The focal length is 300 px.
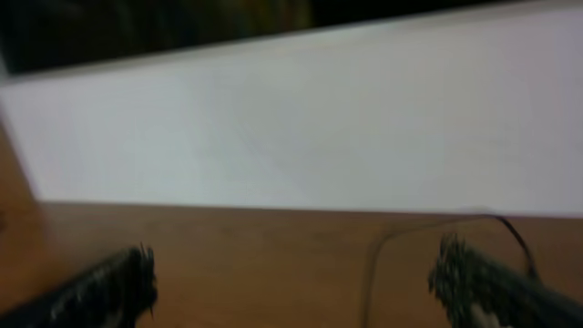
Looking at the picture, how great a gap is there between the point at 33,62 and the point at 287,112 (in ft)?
2.523

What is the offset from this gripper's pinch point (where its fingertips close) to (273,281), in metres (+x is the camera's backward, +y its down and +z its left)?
(-0.371, 0.154, 0.024)

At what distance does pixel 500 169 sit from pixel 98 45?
3.159ft

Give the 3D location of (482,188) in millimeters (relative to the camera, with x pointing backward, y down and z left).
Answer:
(-582, 51, -384)

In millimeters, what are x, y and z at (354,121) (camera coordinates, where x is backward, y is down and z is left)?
(-599, -83, -133)

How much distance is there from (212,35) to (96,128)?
0.406m

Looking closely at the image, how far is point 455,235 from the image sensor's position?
0.515m

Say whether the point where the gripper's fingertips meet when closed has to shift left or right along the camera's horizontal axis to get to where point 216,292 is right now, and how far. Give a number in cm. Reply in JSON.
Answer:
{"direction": "left", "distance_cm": 11.4}

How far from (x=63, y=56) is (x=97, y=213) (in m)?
0.437

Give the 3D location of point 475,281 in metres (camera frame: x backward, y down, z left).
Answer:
(-0.073, 0.030, -0.047)

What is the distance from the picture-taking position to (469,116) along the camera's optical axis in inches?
21.38

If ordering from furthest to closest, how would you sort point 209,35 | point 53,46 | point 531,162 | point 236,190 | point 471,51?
point 53,46, point 236,190, point 209,35, point 531,162, point 471,51

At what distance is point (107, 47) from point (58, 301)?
0.857 m

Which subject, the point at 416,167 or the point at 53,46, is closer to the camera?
the point at 416,167

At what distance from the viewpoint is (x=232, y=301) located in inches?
17.32

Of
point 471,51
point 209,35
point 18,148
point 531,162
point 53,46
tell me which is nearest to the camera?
point 471,51

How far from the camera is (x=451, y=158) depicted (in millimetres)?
577

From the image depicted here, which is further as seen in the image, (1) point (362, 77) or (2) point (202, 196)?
(2) point (202, 196)

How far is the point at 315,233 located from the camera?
577mm

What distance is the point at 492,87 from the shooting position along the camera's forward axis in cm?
51.8

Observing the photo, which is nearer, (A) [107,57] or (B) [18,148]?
(A) [107,57]

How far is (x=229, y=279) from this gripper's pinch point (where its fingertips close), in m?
0.434

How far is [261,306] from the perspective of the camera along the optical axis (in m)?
0.423

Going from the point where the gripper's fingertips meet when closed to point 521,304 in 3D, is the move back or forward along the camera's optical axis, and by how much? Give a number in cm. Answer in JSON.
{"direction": "back", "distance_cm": 3.3}

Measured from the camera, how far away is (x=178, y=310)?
1.432 feet

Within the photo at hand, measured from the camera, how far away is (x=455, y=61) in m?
0.519

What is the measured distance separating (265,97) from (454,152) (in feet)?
1.292
